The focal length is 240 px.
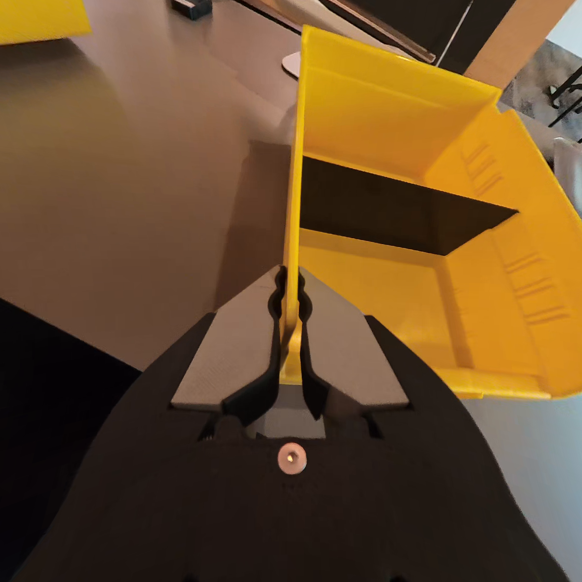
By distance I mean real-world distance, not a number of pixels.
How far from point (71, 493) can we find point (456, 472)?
0.255ft

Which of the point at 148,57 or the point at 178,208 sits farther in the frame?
the point at 148,57

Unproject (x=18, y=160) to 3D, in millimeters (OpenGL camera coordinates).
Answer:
(-238, 114, -213)

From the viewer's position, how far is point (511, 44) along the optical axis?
0.794 feet

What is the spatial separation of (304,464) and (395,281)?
0.219 metres

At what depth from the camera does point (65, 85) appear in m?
0.264

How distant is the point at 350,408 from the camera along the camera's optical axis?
0.065m

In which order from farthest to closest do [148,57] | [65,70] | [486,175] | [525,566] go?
[148,57]
[65,70]
[486,175]
[525,566]

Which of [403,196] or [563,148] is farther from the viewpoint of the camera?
[563,148]

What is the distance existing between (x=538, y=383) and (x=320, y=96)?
30.9 centimetres

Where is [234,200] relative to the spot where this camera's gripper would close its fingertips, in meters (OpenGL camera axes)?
(-0.057, 0.078, -0.096)

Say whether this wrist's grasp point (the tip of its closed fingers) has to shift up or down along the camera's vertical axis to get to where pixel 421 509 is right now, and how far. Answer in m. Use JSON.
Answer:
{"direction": "down", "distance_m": 0.053}

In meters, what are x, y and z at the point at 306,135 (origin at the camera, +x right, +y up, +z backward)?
(0.018, 0.179, -0.283)

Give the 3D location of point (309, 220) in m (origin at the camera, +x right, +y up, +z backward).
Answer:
(0.017, 0.067, -0.233)

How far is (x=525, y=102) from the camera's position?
105.87 inches

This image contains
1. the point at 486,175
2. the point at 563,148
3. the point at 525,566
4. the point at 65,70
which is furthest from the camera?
the point at 563,148

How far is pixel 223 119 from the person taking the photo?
297 millimetres

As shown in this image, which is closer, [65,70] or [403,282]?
[403,282]

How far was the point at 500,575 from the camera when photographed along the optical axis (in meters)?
0.037

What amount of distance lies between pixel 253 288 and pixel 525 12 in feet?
1.230

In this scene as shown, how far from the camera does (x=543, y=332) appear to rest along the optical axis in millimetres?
176

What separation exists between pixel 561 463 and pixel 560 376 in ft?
0.353

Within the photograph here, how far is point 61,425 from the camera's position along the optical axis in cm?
22.6

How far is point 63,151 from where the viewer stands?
0.228m

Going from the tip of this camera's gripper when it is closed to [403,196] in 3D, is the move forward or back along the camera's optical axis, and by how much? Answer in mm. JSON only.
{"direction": "forward", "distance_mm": 50}

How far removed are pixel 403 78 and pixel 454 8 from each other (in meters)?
0.097

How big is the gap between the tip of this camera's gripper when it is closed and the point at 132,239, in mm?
147
